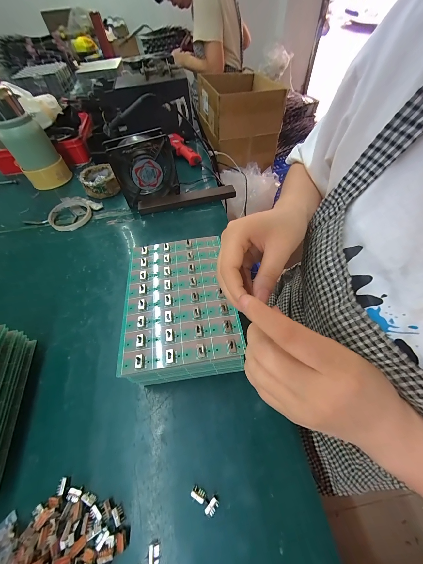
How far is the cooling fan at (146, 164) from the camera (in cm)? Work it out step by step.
Edge pixels: (112, 139), (136, 209)
Physical size across the line of sight ≈ 15.3 cm
Size in the image = √((136 − 112)² + (209 − 139)²) = 74 px
Focal length ≈ 210 px
Distance = focal length × physical size ÷ size in the image = 210 × 15.3 ÷ 74 = 43.4 cm
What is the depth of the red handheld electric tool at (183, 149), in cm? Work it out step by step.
Edge pixels: (168, 135), (198, 164)
Physical size across the line of sight ≈ 11.3 cm
Size in the image = √((198 − 168)² + (164 − 135)²) = 42 px
Distance = focal length × physical size ÷ size in the image = 210 × 11.3 ÷ 42 = 56.5 cm
